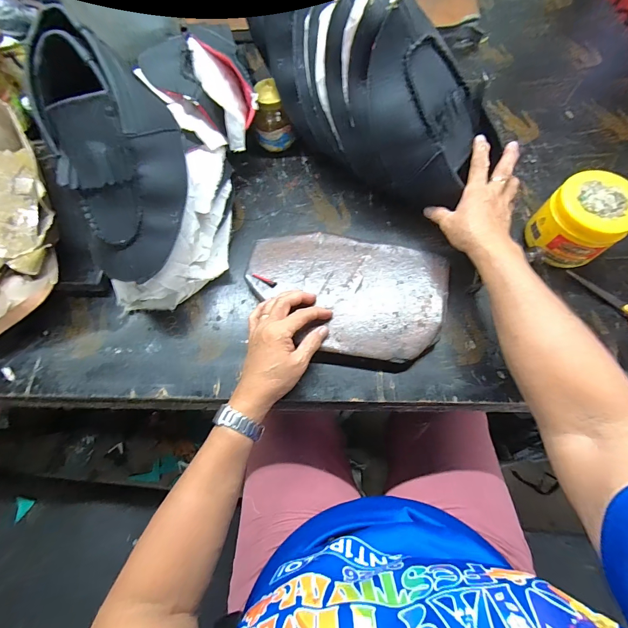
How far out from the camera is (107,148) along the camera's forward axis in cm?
33.5

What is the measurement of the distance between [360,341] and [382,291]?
0.078m

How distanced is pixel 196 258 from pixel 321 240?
6.84 inches

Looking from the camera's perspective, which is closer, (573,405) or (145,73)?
(573,405)

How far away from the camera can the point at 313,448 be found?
1.797 ft

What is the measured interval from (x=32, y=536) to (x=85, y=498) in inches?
3.48

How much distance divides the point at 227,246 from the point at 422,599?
0.436 metres

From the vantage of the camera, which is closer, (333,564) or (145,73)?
(333,564)

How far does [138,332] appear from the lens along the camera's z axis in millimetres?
444

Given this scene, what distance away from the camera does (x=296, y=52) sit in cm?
42.4

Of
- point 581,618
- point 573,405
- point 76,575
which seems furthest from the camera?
point 76,575

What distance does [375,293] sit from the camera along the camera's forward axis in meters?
0.449

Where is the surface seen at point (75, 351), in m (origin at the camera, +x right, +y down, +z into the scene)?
(-0.313, 0.049, 0.432)

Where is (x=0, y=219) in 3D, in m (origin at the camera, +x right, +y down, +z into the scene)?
(-0.416, -0.125, 0.432)

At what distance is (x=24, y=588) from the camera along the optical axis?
54.5 cm

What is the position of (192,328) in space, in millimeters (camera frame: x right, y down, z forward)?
(-164, 20, 448)

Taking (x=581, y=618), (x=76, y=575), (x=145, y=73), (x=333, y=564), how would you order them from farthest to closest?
(x=76, y=575) → (x=145, y=73) → (x=333, y=564) → (x=581, y=618)

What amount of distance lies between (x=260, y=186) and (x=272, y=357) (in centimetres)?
31.2

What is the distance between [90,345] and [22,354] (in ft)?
0.295

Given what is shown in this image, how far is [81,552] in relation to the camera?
1.886ft

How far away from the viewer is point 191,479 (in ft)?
1.109

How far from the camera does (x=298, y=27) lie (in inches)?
16.10
